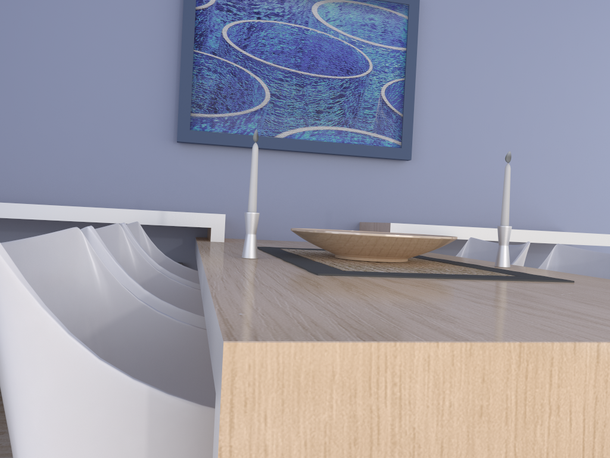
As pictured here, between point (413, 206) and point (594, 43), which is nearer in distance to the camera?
point (413, 206)

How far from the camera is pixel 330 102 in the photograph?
2795 mm

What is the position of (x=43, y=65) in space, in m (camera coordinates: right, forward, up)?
(-1.27, 2.56, 0.79)

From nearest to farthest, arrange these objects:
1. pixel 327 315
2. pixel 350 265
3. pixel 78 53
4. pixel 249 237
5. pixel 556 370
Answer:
pixel 556 370 < pixel 327 315 < pixel 350 265 < pixel 249 237 < pixel 78 53

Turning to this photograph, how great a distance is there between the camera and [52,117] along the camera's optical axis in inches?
101

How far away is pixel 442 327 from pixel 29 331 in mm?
440

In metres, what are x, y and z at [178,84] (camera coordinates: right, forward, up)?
(-0.65, 2.70, 0.73)

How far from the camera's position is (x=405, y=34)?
2877 millimetres

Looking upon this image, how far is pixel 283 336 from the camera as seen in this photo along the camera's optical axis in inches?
18.9

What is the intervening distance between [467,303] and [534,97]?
2775 mm

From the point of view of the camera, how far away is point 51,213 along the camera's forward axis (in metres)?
2.15

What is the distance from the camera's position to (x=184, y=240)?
2.72 meters

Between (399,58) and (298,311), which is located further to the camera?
(399,58)

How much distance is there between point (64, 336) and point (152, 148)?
2.23m

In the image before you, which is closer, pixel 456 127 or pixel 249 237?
pixel 249 237

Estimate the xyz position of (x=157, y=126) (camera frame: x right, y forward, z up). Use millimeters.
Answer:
(-747, 2677, 521)

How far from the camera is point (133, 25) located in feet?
8.67

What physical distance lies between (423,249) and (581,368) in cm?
93

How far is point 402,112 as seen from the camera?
288cm

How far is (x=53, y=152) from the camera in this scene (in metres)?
2.58

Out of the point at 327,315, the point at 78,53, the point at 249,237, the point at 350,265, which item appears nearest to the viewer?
the point at 327,315

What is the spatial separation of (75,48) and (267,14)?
3.17 feet

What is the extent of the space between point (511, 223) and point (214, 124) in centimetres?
180
